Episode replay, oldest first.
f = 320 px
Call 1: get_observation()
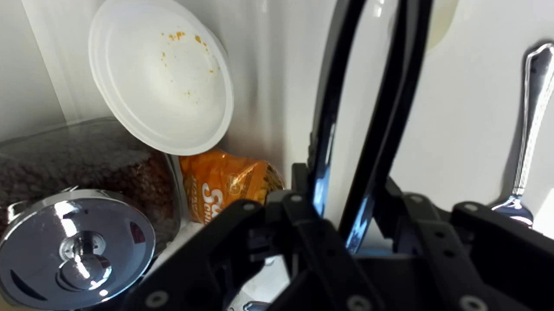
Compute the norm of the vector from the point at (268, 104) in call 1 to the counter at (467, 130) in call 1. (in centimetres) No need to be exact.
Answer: About 18 centimetres
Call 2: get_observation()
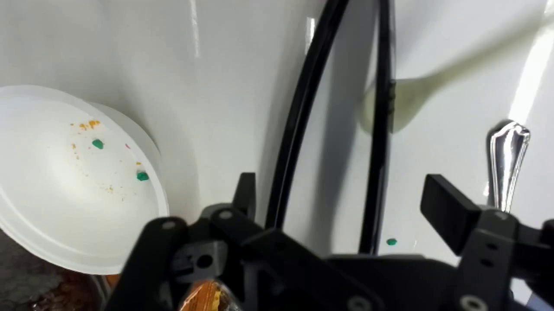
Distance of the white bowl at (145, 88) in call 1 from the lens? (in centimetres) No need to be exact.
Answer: About 35 centimetres
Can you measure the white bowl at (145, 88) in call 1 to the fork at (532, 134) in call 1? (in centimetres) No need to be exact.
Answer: About 37 centimetres
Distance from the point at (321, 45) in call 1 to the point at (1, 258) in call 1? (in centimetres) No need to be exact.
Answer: About 33 centimetres
